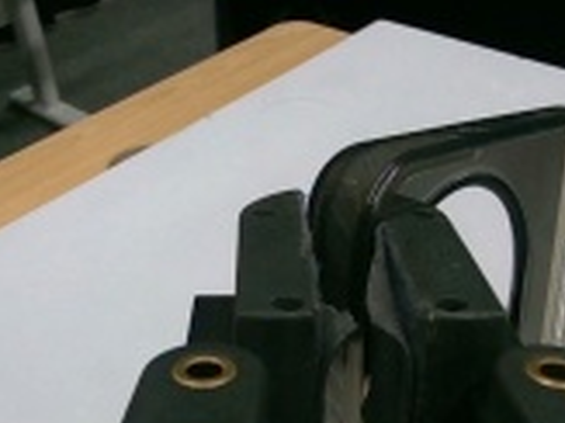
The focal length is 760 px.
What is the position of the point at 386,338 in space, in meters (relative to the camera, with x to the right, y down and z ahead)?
(0.012, 0.015, 0.089)

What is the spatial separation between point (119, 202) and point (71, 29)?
2032 mm

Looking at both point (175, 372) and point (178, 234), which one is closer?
point (175, 372)

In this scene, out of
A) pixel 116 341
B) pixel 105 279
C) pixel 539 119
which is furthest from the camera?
pixel 105 279

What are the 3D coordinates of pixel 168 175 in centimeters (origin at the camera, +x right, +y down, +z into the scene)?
(-7.0, -2.1, 46.3)

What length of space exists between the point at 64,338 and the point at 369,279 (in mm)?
280

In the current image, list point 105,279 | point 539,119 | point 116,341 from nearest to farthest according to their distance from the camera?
1. point 539,119
2. point 116,341
3. point 105,279

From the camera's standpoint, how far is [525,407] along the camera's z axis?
0.228 ft

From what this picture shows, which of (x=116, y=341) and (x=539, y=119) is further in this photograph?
(x=116, y=341)

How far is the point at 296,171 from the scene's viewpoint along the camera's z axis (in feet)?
1.507

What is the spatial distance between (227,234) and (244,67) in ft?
0.801

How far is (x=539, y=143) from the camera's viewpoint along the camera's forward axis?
12.5cm

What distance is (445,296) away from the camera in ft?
0.273

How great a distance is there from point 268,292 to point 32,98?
193.7 cm

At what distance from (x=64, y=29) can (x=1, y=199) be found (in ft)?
6.497

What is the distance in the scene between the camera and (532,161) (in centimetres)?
12.5

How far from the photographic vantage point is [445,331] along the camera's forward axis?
3.13 inches

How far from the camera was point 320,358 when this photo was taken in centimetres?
8.7

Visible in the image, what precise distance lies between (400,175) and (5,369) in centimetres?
28.3

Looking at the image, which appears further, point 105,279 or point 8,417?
point 105,279

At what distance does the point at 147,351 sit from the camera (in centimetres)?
34.1

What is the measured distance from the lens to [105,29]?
2.313 m

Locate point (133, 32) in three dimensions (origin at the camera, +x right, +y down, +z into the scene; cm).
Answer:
(-44.1, -52.1, 228.7)
